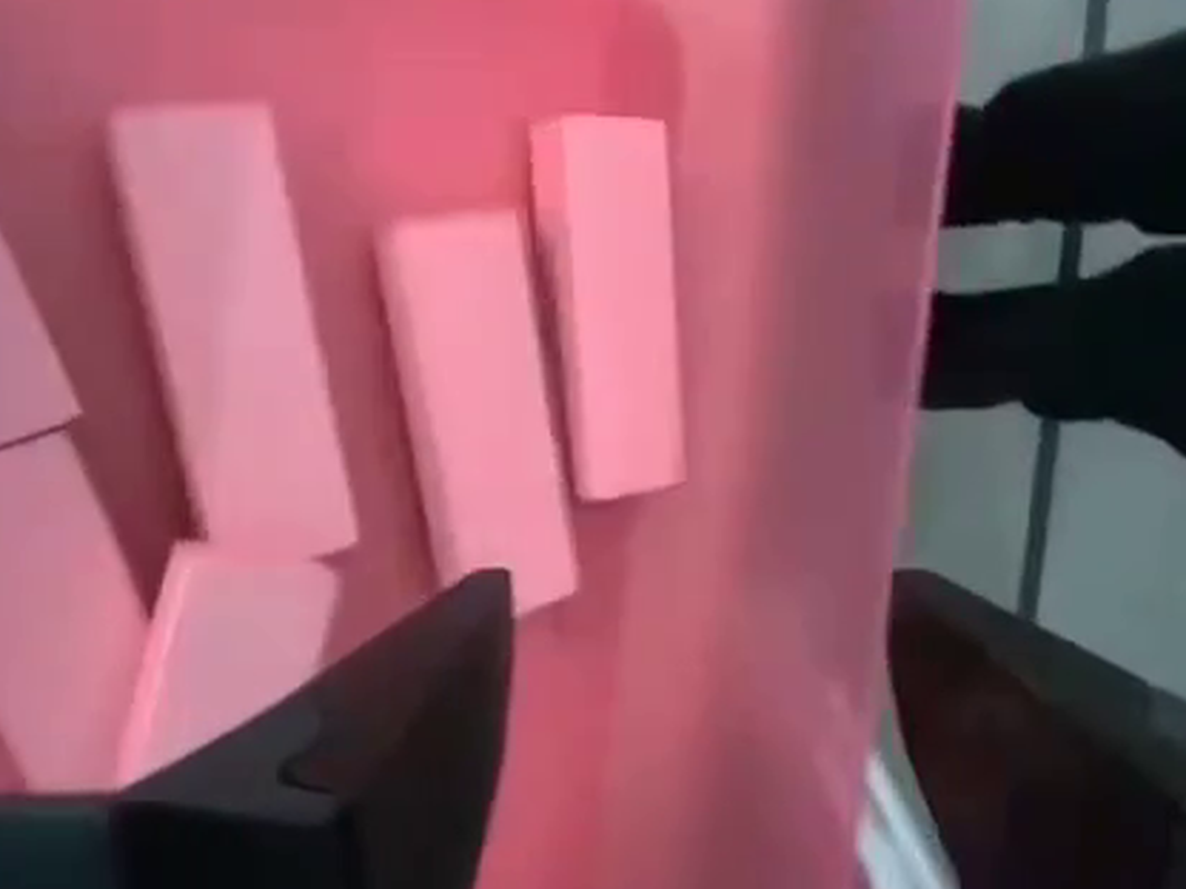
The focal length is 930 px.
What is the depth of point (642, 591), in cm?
20.7
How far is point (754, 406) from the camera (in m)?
0.184
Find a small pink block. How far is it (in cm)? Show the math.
Position in the image: (209, 220)
Edges: (185, 110), (284, 555)
Apparent size = √((284 - 185)² + (555 - 110)²) = 456 px
True size ≈ 7.2 cm
Distance from the camera = focal length × true size / apparent size = 930 × 7.2 / 456 = 14.7 cm
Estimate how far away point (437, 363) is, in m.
0.175
